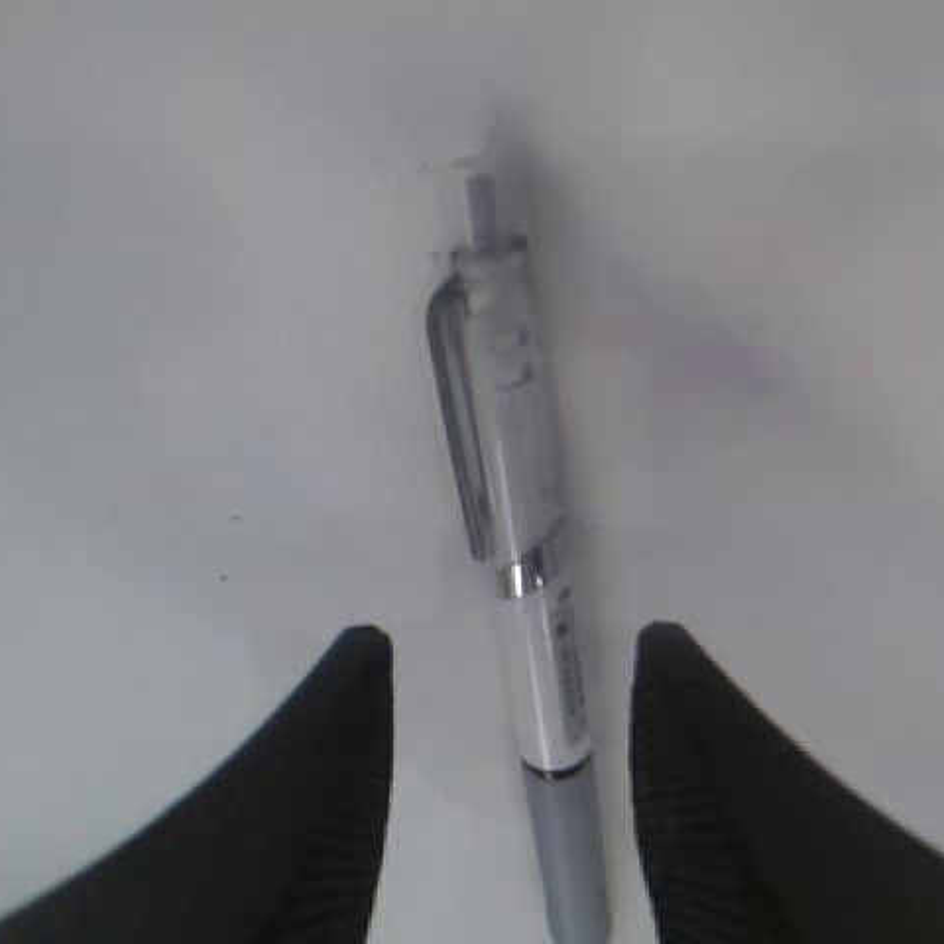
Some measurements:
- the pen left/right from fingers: Left: 0.4 cm
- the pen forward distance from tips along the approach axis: 2.3 cm
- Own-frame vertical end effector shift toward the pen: Up
